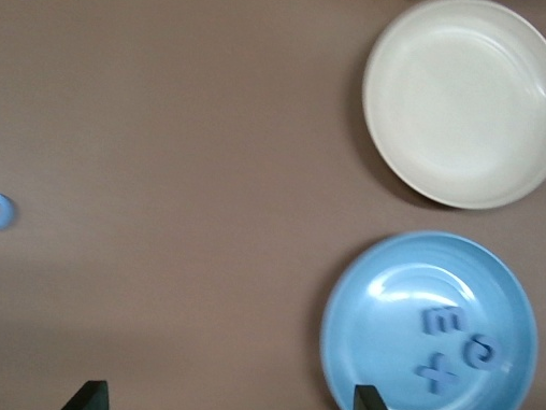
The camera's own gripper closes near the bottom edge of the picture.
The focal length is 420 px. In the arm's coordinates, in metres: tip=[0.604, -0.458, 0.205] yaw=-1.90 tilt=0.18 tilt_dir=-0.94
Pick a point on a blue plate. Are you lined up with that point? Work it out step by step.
Blue plate: pixel (430, 323)
Spot straight below the gripper: (222, 332)
Offset right in the image ≈ 0.189 m
Offset up in the image ≈ 0.002 m
Image right, in the arm's axes = (cos(yaw), sin(yaw)) = (cos(-1.90), sin(-1.90)) = (-0.323, -0.946)
Image up, in the arm's axes = (-sin(yaw), cos(yaw)) = (0.946, -0.323)
Move = offset right × image right + offset up × image up = 0.189 × (-0.323, -0.946) + 0.002 × (0.946, -0.323) = (-0.059, -0.179) m
Target = tip + move = (0.604, -0.458) + (-0.059, -0.179) = (0.545, -0.637) m
Length of the move = √((-0.059)² + (-0.179)²) = 0.188 m
Lined up (within 0.02 m)? 0.188 ≥ 0.02, so no
